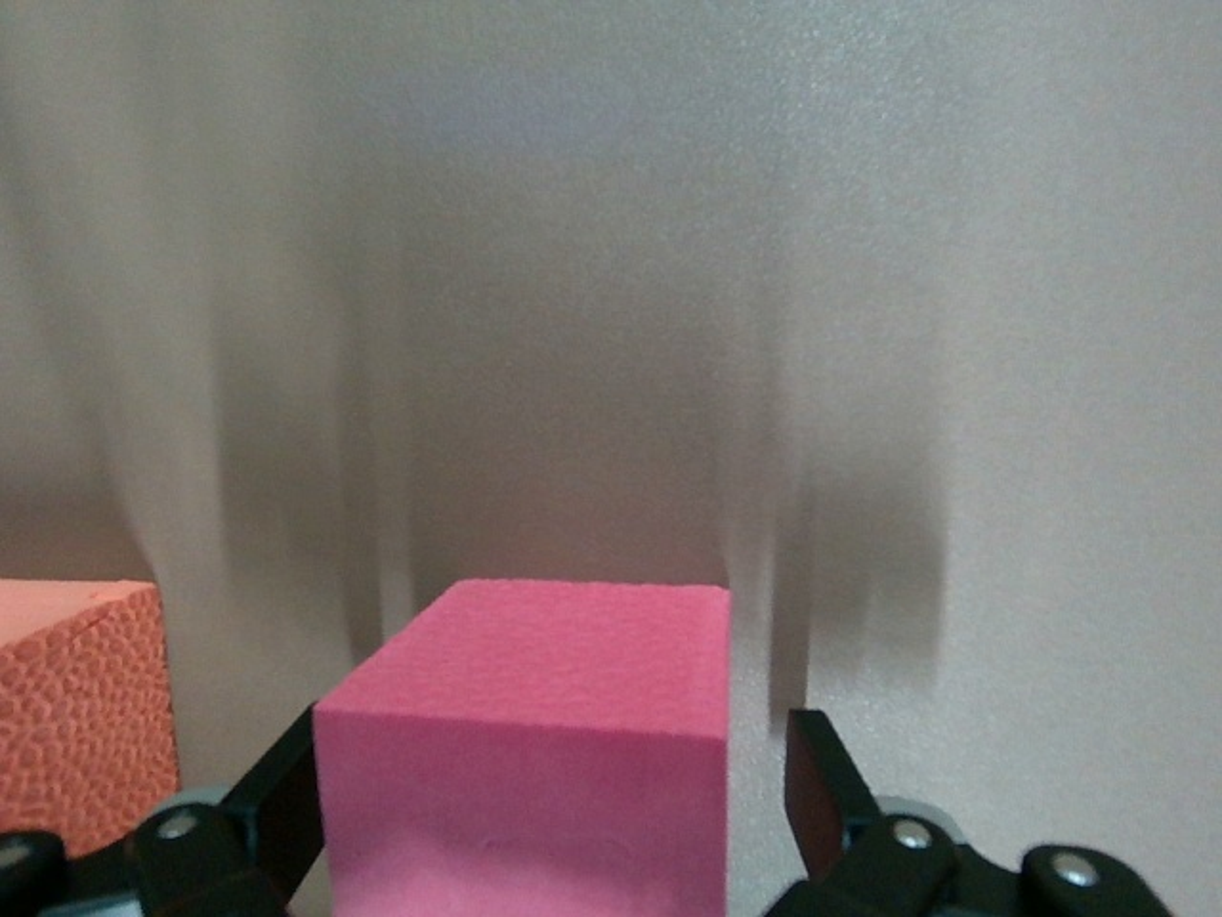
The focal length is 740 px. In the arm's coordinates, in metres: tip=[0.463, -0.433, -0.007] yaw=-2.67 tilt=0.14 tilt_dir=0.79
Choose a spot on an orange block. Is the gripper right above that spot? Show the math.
Orange block: pixel (86, 721)
Spot straight below the gripper: (572, 742)
Gap right in the image ≈ -0.100 m
Gap up in the image ≈ 0.012 m
Image right, in the arm's axes = (cos(yaw), sin(yaw)) = (cos(-2.67), sin(-2.67)) = (-0.891, -0.454)
Image up, in the arm's axes = (-sin(yaw), cos(yaw)) = (0.454, -0.891)
Move = gap right * image right + gap up * image up = -0.100 * (-0.891, -0.454) + 0.012 * (0.454, -0.891) = (0.095, 0.035) m
Goal = tip + move = (0.463, -0.433) + (0.095, 0.035) = (0.558, -0.398) m
Distance to move = sqrt(0.095^2 + 0.035^2) = 0.101 m
Lined up (within 0.02 m)? 0.101 >= 0.02, so no
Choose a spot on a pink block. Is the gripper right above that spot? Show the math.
Pink block: pixel (524, 753)
Spot straight below the gripper: (572, 742)
Gap right in the image ≈ 0.006 m (measured in the arm's xy plane; from this camera angle, the point appears left of the landing spot)
Gap up in the image ≈ 0.031 m
Image right, in the arm's axes = (cos(yaw), sin(yaw)) = (cos(-2.67), sin(-2.67)) = (-0.891, -0.454)
Image up, in the arm's axes = (-sin(yaw), cos(yaw)) = (0.454, -0.891)
Move = gap right * image right + gap up * image up = 0.006 * (-0.891, -0.454) + 0.031 * (0.454, -0.891) = (0.009, -0.030) m
Goal = tip + move = (0.463, -0.433) + (0.009, -0.030) = (0.472, -0.463) m
Distance to move = sqrt(0.009^2 + (-0.030)^2) = 0.031 m
Lined up (within 0.02 m)? 0.031 >= 0.02, so no
